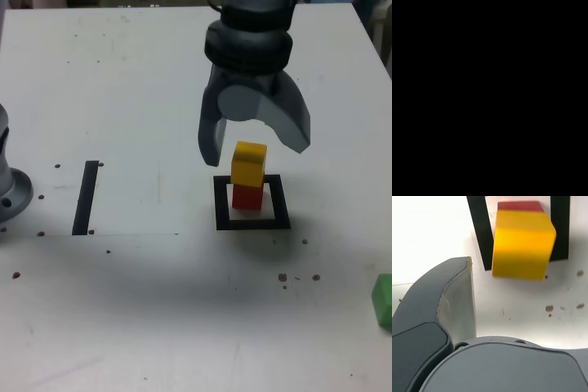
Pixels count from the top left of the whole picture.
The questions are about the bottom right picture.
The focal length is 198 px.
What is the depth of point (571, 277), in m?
0.238
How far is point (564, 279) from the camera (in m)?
0.242
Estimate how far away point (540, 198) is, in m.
0.190
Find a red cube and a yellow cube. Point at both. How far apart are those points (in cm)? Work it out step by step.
Red cube: pixel (520, 206), depth ≈ 18.1 cm
Yellow cube: pixel (523, 244), depth ≈ 13.2 cm
Offset across the image ≈ 4.5 cm
Depth offset = 18.1 − 13.2 = 4.9 cm
Total distance = √(offset across the image² + depth offset²) = √(4.5² + 4.9²) = 6.7 cm
